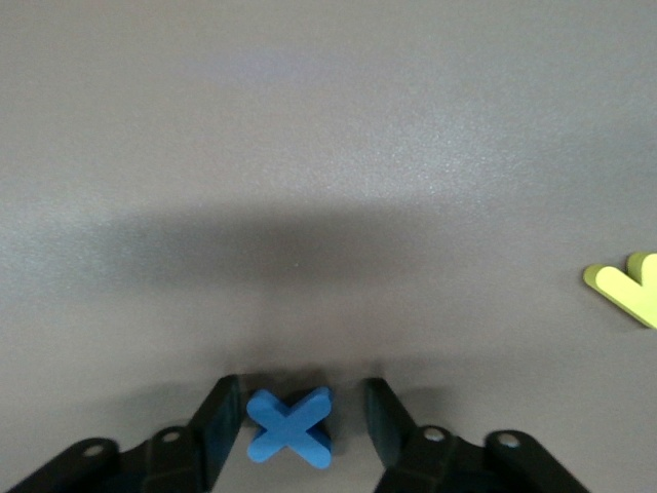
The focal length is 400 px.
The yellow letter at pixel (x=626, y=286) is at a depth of 13.3 cm.
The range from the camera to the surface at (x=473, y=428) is 14.7 cm.
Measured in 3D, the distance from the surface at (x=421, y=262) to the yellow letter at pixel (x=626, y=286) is 6.9 cm.
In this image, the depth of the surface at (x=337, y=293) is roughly 14.5 cm.
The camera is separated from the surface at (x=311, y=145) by 14.0 cm.
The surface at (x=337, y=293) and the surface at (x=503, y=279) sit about 6.0 cm from each other.
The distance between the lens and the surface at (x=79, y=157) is 14.4 cm.
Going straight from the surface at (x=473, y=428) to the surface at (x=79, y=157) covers 17.6 cm.
